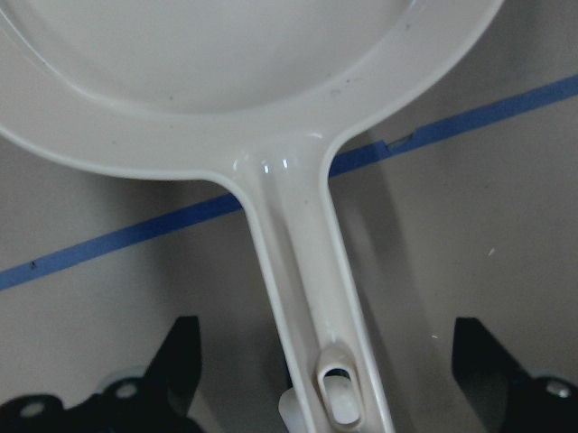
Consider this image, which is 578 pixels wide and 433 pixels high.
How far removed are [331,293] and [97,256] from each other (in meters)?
0.128

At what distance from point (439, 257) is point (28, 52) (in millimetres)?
213

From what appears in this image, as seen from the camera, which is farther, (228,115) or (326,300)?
(228,115)

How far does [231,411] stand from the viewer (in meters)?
0.241

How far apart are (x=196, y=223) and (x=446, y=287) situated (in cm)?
13.8

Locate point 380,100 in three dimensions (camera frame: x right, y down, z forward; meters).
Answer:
(0.033, -0.043, 0.157)

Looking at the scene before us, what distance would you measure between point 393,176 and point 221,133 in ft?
0.286

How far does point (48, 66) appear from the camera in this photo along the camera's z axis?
0.174 metres

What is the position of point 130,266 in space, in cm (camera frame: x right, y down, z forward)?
(-8.3, 2.6, 21.4)

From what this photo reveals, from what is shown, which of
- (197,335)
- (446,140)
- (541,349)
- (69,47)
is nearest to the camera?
(197,335)

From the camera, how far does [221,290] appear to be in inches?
8.68

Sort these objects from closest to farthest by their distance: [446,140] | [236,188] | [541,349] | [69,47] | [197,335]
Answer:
[197,335] < [236,188] < [69,47] < [446,140] < [541,349]

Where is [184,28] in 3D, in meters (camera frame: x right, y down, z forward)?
(-0.047, -0.082, 0.182)

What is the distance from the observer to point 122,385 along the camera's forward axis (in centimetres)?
9.4

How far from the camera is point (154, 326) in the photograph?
0.224m

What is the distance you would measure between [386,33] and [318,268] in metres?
0.111

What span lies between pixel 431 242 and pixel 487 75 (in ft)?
0.282

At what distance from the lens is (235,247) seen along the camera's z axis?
214 millimetres

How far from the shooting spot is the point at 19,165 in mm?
197

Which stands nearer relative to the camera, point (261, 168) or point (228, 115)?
point (261, 168)

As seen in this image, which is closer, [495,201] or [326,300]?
[326,300]

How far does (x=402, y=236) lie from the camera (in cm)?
21.8

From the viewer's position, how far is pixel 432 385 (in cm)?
24.4
